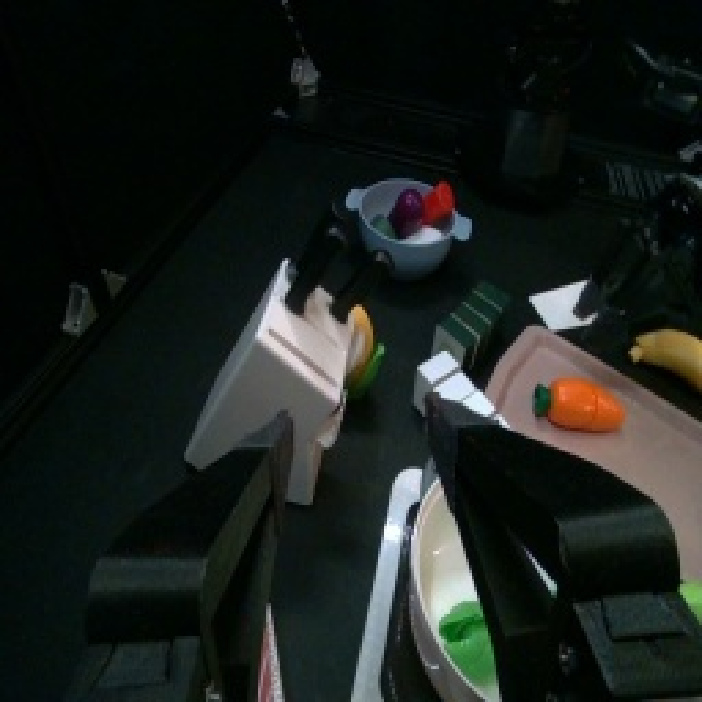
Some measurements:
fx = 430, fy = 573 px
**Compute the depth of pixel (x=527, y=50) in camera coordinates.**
About 63.1cm

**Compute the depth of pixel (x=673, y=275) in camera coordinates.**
About 37.1cm

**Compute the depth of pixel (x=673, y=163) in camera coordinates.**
About 78.6cm

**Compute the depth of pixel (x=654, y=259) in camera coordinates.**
About 37.3cm

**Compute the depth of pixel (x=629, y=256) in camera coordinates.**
About 37.8cm

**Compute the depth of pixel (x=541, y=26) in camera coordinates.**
About 61.4cm

